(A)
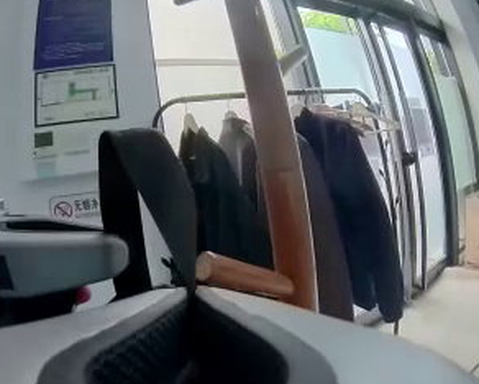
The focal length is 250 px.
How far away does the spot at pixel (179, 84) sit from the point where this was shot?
46.6 inches.
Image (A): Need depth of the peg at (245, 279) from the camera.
6.2 inches.
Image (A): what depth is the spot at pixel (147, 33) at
30.8 inches.
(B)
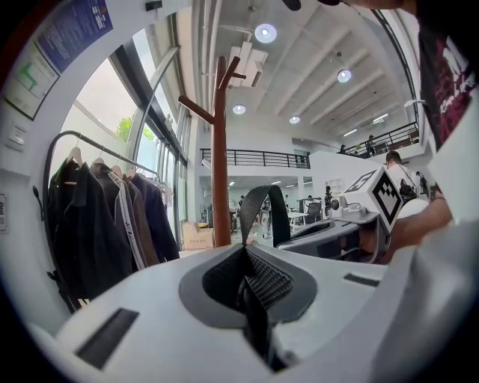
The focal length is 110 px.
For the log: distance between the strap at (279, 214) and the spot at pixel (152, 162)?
81.1 inches.
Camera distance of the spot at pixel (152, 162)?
59.4 inches.
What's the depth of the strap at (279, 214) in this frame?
5.5 inches.
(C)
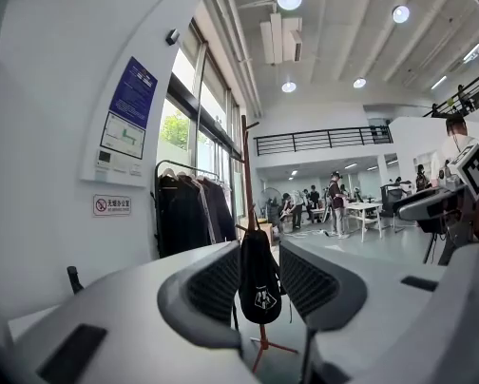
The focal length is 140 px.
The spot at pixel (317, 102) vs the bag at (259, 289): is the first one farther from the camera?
Yes.
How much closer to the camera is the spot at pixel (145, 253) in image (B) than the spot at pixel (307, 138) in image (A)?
16.4 inches.
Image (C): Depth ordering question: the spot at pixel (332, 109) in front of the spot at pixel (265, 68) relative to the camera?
No.
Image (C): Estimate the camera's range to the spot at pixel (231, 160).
140.1 inches.
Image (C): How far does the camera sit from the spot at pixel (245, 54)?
101.8 inches.
